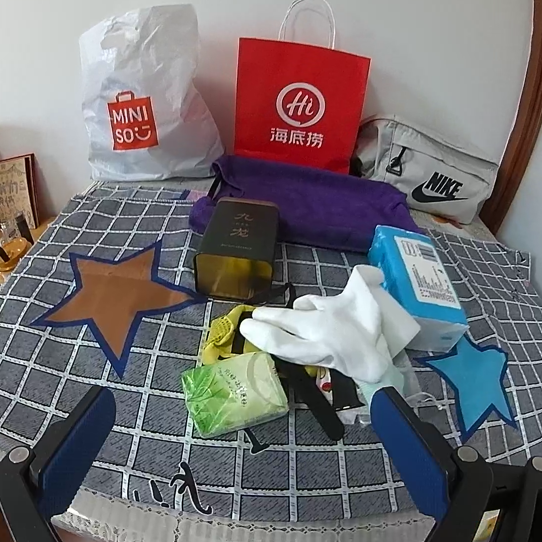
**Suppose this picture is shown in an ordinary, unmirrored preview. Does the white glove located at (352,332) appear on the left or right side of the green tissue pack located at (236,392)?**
right

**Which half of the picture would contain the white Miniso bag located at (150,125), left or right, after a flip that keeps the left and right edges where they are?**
left

